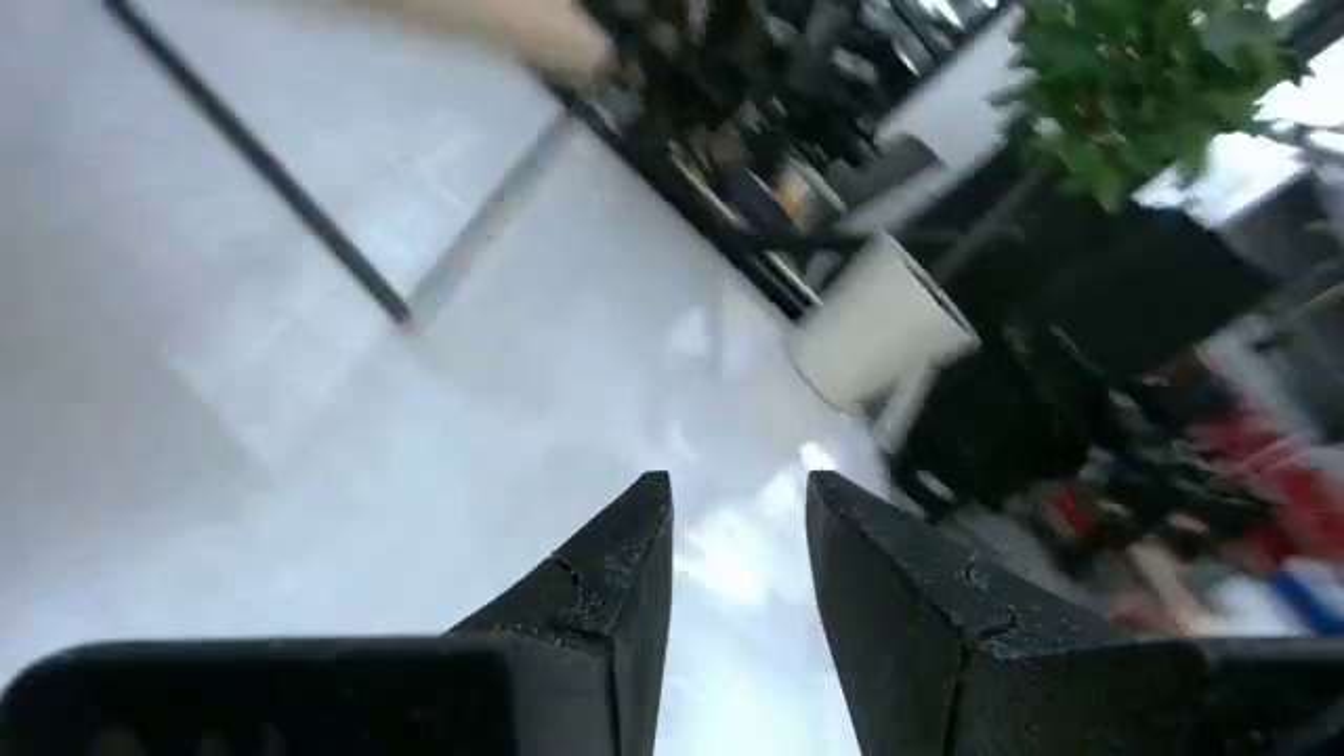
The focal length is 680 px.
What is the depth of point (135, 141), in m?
0.300
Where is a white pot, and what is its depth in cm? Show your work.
Location: (889, 328)
Endpoints: (831, 288), (916, 381)
Span in the image = sqrt((916 - 831)^2 + (381 - 288)^2) = 126 px
Real span: about 13.0 cm
Distance from the camera = focal length * real span / span in the image = 680 * 13.0 / 126 = 70.2 cm
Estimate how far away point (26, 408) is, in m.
0.205
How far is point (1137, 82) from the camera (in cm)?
52.0
